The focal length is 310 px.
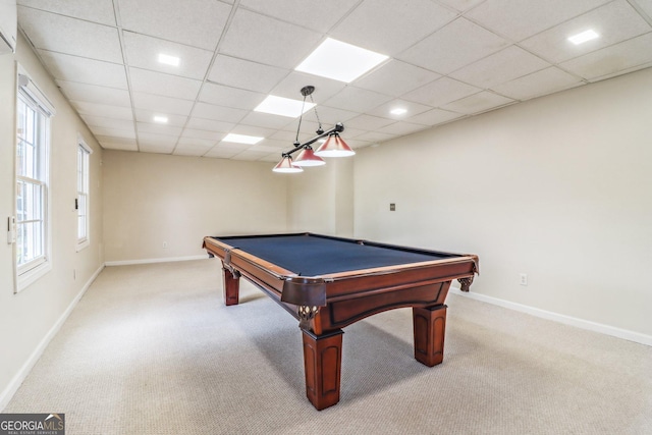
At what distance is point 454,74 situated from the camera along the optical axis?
2.70m

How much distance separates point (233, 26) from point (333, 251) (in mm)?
1853

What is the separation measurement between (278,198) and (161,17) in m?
6.11

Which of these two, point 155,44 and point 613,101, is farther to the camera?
point 613,101

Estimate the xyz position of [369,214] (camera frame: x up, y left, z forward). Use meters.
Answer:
(0.06, -0.80, 5.64)

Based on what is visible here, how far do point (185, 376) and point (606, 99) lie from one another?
423 cm

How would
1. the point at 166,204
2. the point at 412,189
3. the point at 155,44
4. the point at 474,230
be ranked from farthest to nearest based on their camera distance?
the point at 166,204, the point at 412,189, the point at 474,230, the point at 155,44

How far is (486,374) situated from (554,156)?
93.8 inches

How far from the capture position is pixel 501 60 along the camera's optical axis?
2453 mm

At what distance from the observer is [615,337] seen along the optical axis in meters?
2.76

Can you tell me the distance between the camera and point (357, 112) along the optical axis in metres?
3.73

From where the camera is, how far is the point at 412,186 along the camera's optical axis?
477 cm

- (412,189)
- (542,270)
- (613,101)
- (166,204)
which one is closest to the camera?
(613,101)

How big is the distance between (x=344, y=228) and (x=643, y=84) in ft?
14.4

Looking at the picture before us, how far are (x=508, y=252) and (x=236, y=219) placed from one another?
578 centimetres

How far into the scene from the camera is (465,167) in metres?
4.03

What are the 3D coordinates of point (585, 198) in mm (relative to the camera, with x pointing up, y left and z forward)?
(188, -2514, 2971)

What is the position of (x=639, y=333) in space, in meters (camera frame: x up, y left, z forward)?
(-1.01, -2.72, 2.66)

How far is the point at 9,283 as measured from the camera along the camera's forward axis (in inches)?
74.6

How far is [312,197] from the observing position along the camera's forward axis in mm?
6898

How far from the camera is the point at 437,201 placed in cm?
440

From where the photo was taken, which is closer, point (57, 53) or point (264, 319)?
point (57, 53)

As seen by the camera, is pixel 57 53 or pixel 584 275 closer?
pixel 57 53
